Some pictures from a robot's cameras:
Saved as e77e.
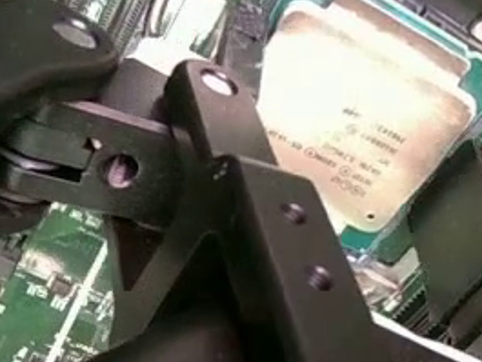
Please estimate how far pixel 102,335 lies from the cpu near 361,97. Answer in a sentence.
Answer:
Measured in 3D, the distance from pixel 102,335 to the cpu near 361,97 is 10.2 cm.
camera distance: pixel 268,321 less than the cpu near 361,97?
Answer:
yes
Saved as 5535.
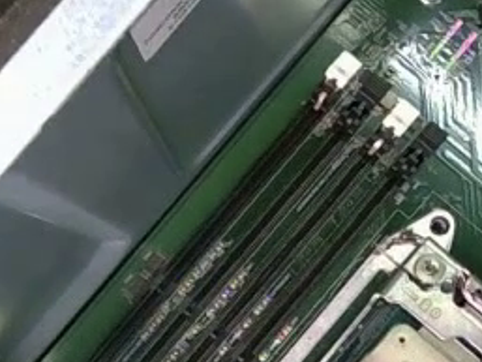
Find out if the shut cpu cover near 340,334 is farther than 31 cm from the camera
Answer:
no
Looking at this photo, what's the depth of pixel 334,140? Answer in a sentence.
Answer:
Pixel 334,140 appears at a camera distance of 21.7 cm.
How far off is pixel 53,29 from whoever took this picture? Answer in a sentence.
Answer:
Pixel 53,29 lies at roughly 7.2 cm from the camera.
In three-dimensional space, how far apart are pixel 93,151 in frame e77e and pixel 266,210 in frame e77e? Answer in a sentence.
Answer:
The straight-line distance between pixel 93,151 in frame e77e and pixel 266,210 in frame e77e is 3.5 cm.
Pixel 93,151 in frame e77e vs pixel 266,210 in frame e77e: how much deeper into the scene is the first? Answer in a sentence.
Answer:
The depth gap between pixel 266,210 in frame e77e and the farther pixel 93,151 in frame e77e is 2.3 cm.
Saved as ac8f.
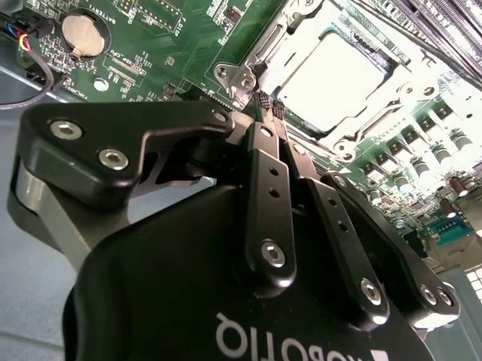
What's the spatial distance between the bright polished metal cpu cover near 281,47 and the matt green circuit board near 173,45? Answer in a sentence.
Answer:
The bright polished metal cpu cover near 281,47 and the matt green circuit board near 173,45 are 5.4 cm apart.
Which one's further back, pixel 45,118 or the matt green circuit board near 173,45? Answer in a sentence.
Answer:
Between pixel 45,118 and the matt green circuit board near 173,45, the one lying at greater depth is the matt green circuit board near 173,45.
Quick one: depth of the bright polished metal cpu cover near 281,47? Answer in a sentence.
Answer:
The bright polished metal cpu cover near 281,47 sits 14.0 cm from the camera.
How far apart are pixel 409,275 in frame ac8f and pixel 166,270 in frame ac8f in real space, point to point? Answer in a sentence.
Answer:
The 3D distance between pixel 409,275 in frame ac8f and pixel 166,270 in frame ac8f comes to 7.7 cm.
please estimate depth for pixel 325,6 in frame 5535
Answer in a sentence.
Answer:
Pixel 325,6 in frame 5535 is at a depth of 21.5 cm.
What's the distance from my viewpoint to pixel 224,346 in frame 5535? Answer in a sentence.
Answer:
Seen from the camera, pixel 224,346 in frame 5535 lies at a depth of 21.2 cm.
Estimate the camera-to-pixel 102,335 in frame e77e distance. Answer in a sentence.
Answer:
The depth of pixel 102,335 in frame e77e is 19.7 cm.
